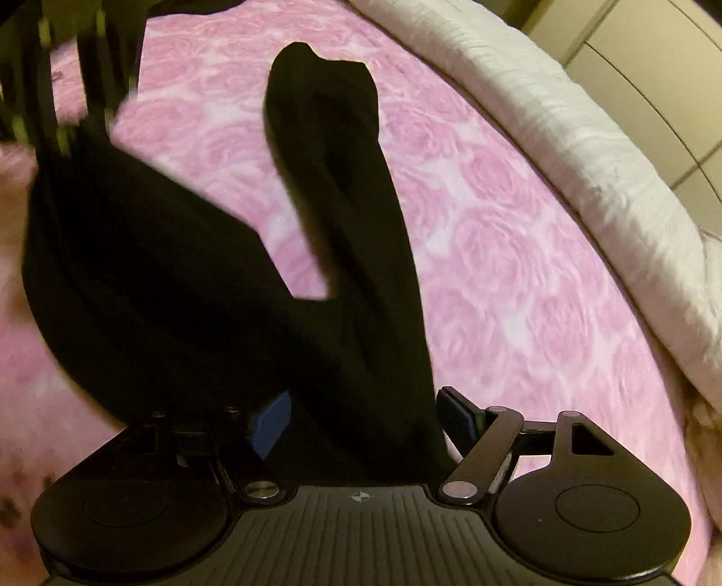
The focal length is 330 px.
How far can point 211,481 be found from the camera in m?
0.06

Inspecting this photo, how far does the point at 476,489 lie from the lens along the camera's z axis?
0.06 metres

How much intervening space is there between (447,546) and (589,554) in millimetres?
25

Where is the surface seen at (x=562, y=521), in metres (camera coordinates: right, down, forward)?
(0.038, 0.038, 0.044)

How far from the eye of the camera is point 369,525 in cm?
5.1

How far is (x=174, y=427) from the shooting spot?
7.7 cm

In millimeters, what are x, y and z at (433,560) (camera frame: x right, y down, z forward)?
(13, 39, 42)

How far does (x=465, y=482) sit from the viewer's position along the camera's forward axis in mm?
61

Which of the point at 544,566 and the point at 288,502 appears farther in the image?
the point at 288,502

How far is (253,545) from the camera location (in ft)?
0.15

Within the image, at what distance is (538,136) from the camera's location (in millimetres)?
411

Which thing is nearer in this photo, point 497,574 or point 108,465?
point 497,574

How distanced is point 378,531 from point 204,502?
0.03 m

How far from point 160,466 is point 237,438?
2.2 centimetres

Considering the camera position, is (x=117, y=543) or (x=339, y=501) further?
(x=339, y=501)

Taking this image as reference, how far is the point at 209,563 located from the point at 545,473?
6.8cm

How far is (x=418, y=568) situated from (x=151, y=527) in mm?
46

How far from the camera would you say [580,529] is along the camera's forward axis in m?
0.04

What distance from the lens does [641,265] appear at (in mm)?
342

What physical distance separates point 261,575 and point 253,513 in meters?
0.01

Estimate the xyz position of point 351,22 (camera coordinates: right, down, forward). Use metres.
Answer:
(-0.001, -0.589, 0.495)
